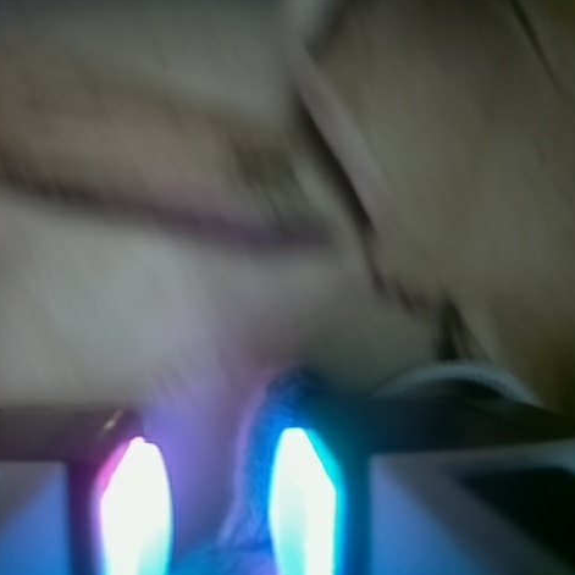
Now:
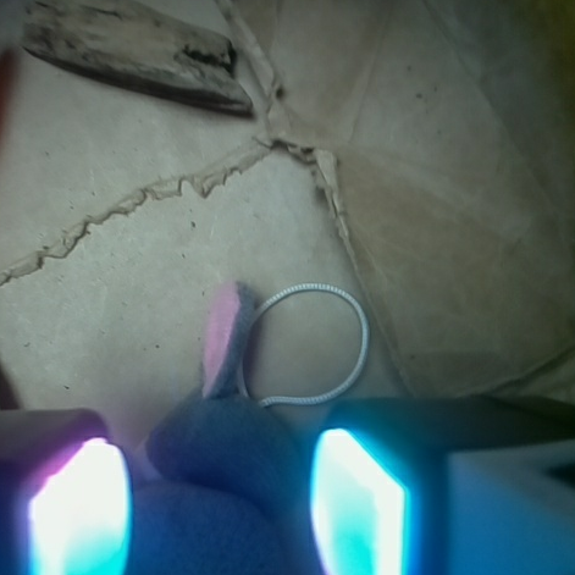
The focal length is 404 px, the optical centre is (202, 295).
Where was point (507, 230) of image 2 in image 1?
out of view
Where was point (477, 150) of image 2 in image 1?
out of view
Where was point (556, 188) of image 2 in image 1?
out of view
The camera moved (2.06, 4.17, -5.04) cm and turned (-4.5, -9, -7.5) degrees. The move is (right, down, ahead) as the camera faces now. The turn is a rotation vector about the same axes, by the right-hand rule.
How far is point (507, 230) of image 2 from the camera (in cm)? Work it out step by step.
Match in image 1: out of view, so can't triangulate
Depth by eye ≈ 10.7 cm
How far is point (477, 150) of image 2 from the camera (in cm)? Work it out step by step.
Match in image 1: out of view, so can't triangulate
Depth by eye ≈ 10.9 cm
